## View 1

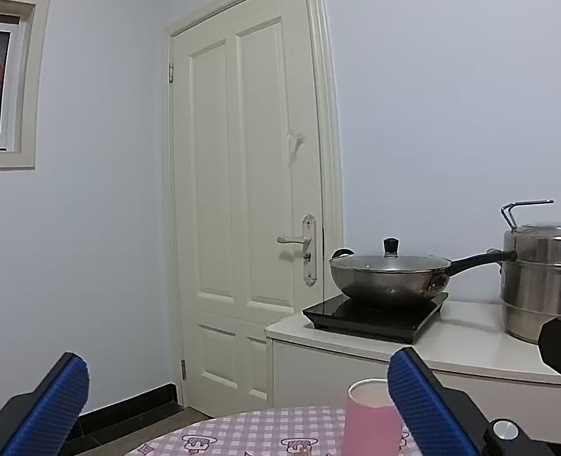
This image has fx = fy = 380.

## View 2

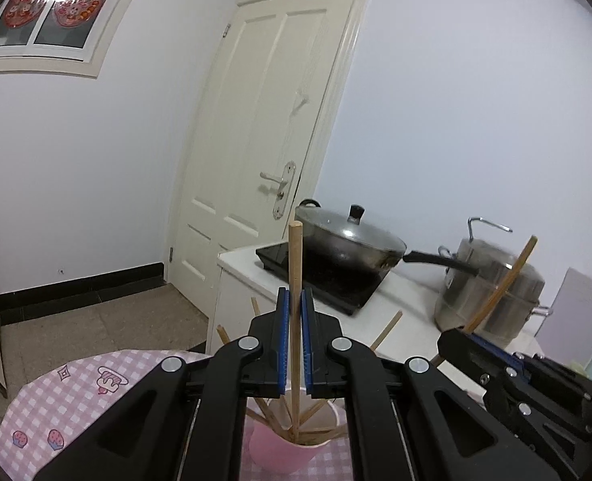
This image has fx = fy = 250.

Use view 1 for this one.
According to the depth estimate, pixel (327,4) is 1.24 metres from the camera.
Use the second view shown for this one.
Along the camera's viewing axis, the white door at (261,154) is 1.09 metres out.
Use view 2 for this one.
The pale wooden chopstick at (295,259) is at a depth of 0.11 metres.
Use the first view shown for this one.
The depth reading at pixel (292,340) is 0.82 metres.
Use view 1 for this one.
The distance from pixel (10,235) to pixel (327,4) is 1.55 metres.
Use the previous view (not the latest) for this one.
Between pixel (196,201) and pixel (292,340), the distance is 1.05 metres.
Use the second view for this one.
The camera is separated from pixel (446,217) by 0.73 metres.
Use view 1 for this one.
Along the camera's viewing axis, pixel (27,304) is 1.29 metres out.
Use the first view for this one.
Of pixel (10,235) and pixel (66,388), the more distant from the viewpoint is pixel (10,235).
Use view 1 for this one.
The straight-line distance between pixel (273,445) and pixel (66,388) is 0.49 metres.
